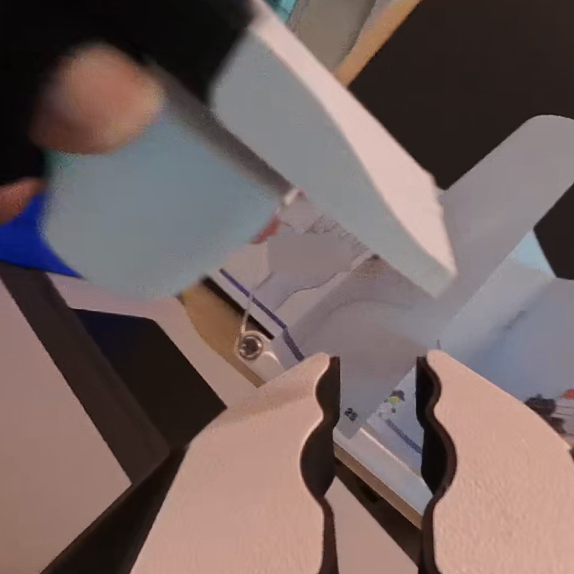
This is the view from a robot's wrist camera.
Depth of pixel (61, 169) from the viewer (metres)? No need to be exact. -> 0.10 m.
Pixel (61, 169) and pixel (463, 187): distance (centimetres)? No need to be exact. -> 10 cm.
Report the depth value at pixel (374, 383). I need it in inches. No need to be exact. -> 6 in.
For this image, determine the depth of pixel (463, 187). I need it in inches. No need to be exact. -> 6 in.
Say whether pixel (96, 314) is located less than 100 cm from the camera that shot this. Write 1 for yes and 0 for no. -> 1
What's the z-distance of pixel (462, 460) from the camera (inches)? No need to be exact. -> 3 in.
